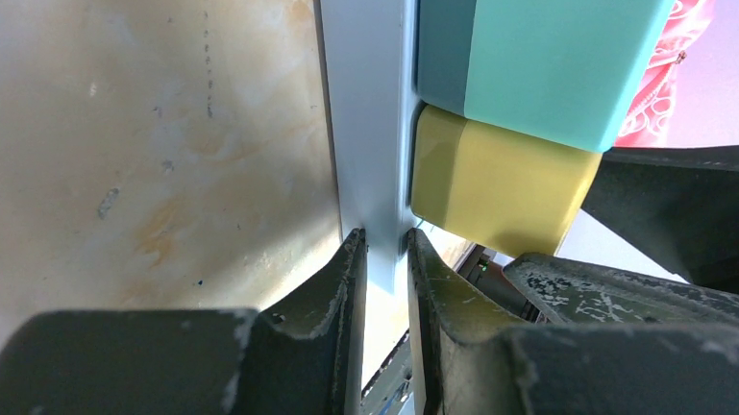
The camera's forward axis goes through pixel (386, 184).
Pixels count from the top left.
Q1. Using the camera's axis convention (x right, y down, z forward), give the vector in cm that goes from the gripper's fingertips to the yellow plug.
A1. 2.8, -2.0, -4.2

Q2. Could you work out the 3D offset from the gripper's fingertips to the pale blue power strip? Three numbers please, in cm, along the camera axes: x right, y down, z forward.
A2. -0.4, -4.2, -4.0

